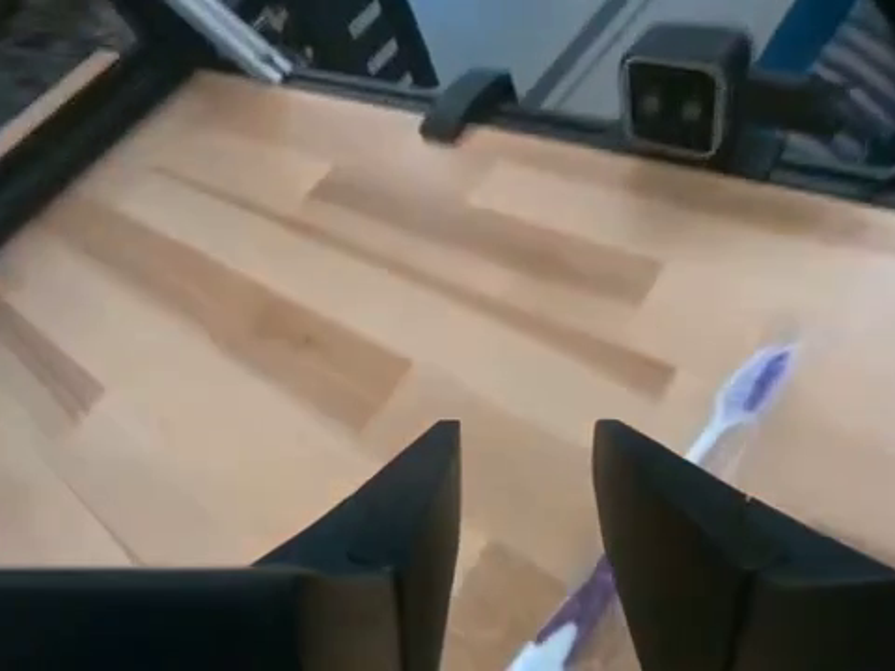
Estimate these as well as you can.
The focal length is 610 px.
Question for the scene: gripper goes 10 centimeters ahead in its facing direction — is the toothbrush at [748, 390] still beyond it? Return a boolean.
False

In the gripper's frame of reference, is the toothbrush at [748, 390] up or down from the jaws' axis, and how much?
0.028 meters down.

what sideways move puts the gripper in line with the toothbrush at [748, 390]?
0.078 meters to the right.

